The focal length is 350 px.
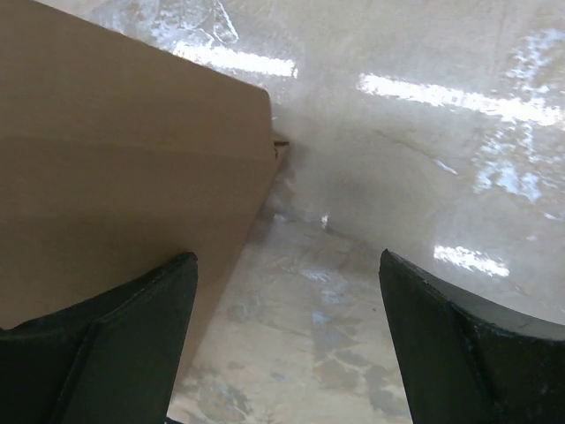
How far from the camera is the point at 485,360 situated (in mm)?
68

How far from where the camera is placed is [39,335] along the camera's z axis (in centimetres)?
6.0

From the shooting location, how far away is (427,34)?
160mm

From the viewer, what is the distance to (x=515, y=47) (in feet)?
0.501

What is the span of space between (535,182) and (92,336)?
0.615ft

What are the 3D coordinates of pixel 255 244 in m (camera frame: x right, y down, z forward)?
(-0.020, 0.016, 0.209)

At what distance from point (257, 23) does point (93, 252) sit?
0.139 metres

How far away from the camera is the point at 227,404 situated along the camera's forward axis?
0.805 ft

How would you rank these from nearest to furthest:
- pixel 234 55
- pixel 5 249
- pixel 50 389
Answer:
1. pixel 50 389
2. pixel 5 249
3. pixel 234 55

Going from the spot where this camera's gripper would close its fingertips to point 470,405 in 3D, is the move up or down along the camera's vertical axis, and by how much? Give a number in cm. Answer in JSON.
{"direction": "down", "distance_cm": 2.3}

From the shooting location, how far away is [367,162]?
0.181 metres

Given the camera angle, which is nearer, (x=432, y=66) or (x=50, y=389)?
(x=50, y=389)

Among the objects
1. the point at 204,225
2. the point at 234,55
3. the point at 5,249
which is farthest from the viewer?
the point at 234,55

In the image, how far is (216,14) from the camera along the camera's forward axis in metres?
0.183

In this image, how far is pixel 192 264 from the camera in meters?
0.141

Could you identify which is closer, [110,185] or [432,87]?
[110,185]

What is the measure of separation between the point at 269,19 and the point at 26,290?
15.9 cm

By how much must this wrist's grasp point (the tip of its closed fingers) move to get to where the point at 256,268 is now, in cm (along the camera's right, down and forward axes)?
(-1.9, 1.4, 6.4)

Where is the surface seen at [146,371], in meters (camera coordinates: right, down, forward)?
(-0.041, 0.044, 0.098)

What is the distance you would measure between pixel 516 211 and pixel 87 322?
18.3 centimetres

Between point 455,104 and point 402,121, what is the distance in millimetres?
25

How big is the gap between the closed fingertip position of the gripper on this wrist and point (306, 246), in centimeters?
5.3

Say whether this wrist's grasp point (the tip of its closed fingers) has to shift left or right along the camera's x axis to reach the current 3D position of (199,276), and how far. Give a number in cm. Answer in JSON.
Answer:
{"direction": "left", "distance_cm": 4.3}

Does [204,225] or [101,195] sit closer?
[101,195]

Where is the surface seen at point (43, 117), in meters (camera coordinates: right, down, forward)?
(-0.061, -0.025, 0.085)

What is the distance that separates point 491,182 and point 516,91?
4.2 centimetres

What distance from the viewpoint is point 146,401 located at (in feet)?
0.320
